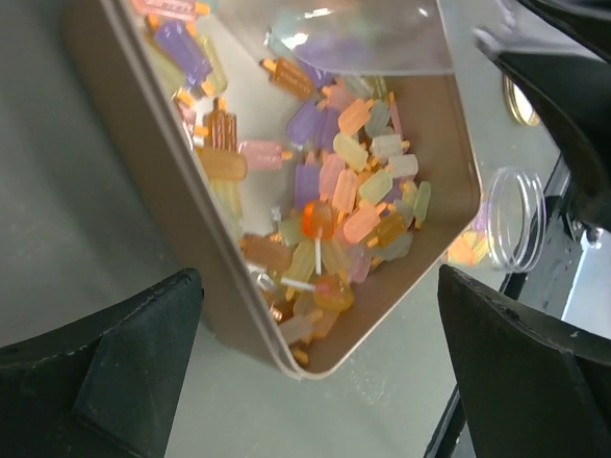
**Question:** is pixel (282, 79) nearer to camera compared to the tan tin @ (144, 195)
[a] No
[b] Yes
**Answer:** a

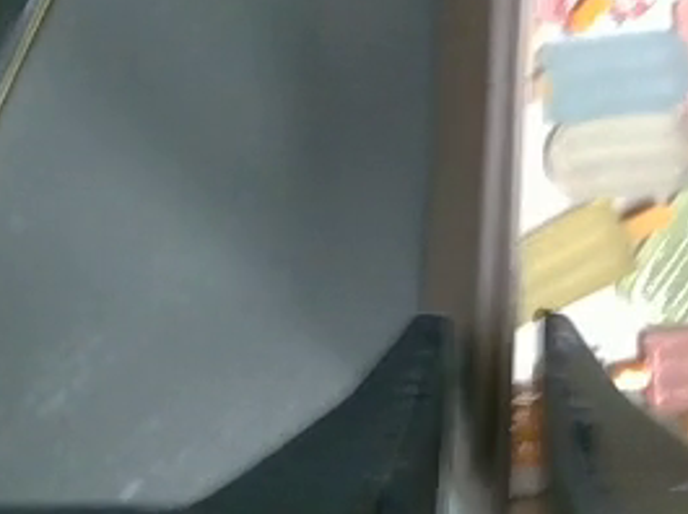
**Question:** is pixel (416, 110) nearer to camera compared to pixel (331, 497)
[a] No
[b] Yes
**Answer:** a

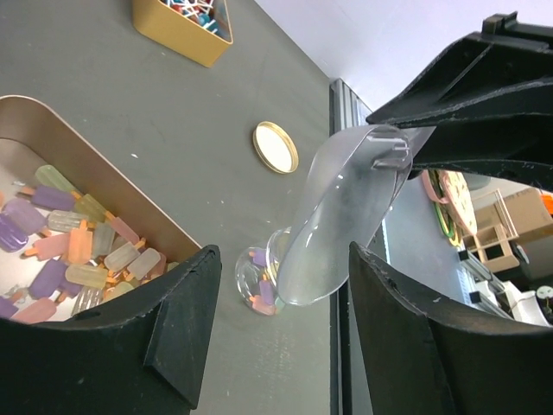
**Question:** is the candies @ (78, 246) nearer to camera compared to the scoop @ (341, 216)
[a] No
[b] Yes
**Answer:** a

